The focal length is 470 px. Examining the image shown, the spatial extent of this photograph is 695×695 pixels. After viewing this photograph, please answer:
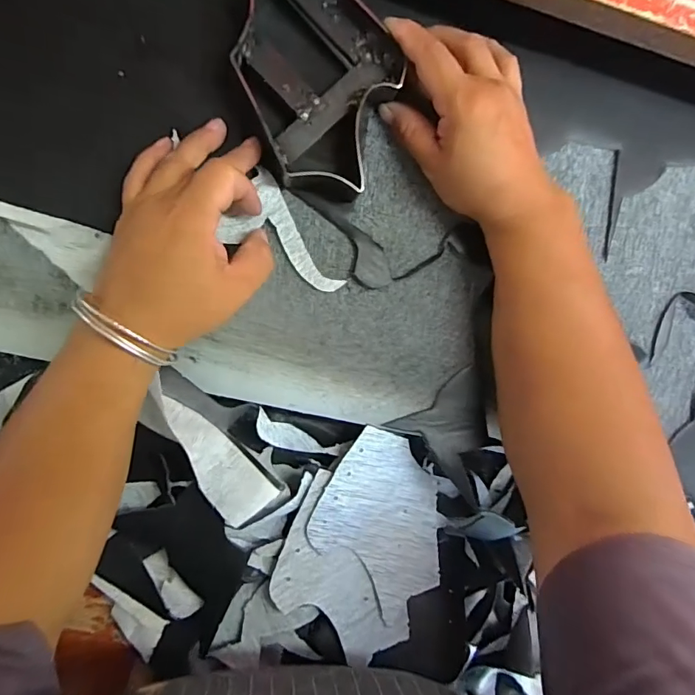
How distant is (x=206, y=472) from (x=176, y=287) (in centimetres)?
12.7

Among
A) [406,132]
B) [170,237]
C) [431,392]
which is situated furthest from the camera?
[431,392]

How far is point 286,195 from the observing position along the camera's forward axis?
0.331 m

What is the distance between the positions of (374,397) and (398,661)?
18.9cm

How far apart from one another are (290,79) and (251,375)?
0.199 m

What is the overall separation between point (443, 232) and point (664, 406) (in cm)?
23.3

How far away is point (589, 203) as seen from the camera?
36.7 cm

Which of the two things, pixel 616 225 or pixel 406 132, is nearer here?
pixel 406 132

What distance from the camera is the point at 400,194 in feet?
1.132

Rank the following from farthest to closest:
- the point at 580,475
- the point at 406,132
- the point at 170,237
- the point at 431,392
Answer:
the point at 431,392 > the point at 406,132 > the point at 580,475 > the point at 170,237

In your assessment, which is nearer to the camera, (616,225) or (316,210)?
(316,210)

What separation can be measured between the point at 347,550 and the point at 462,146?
292 mm

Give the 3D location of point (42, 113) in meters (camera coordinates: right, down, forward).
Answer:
(-0.192, -0.147, 0.298)

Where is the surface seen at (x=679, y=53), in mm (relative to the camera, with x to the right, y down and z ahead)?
(221, -196, 314)

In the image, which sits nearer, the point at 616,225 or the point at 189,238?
the point at 189,238

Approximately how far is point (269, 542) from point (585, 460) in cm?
22.3

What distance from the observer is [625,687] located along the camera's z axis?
213 millimetres

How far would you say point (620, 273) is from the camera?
14.73 inches

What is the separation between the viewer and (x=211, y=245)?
0.901 feet

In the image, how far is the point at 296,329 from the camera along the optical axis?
1.110 feet

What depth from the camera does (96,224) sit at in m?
0.309

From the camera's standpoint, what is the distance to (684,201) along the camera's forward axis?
0.378m

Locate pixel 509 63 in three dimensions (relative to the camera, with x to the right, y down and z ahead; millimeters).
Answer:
(111, -194, 322)
